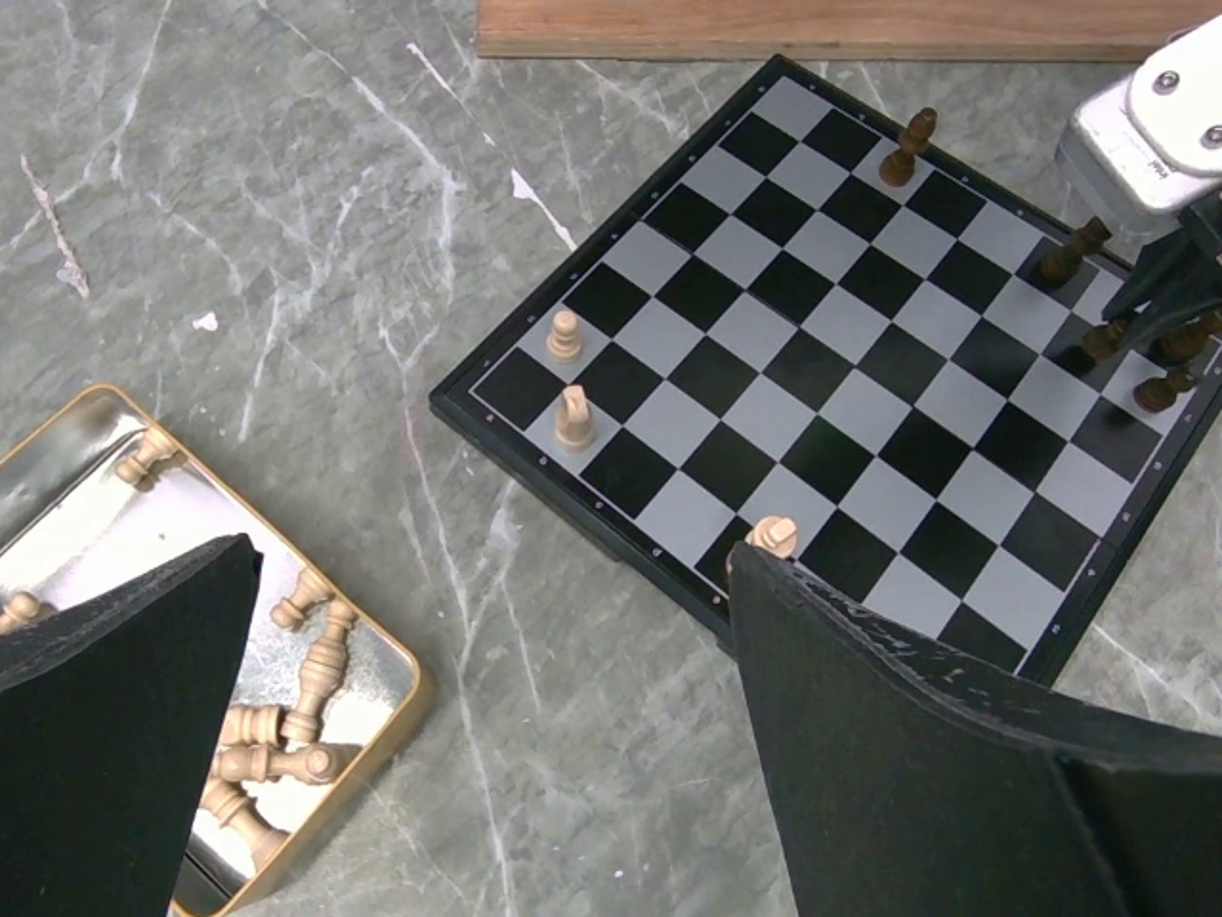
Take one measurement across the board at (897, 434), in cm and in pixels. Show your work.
Real span ≈ 27.9 cm
Endpoints: (586, 243), (1118, 570)
Apparent span = sqrt((1118 - 586)^2 + (570 - 243)^2) = 624 px
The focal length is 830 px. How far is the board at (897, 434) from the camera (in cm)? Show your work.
Depth = focal length * real span / apparent span = 830 * 27.9 / 624 = 37.1 cm
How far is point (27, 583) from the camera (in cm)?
35.9
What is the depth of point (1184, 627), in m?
0.357
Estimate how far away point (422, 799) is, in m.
0.332
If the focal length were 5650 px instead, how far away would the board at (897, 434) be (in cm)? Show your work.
Depth = focal length * real span / apparent span = 5650 * 27.9 / 624 = 252.6 cm
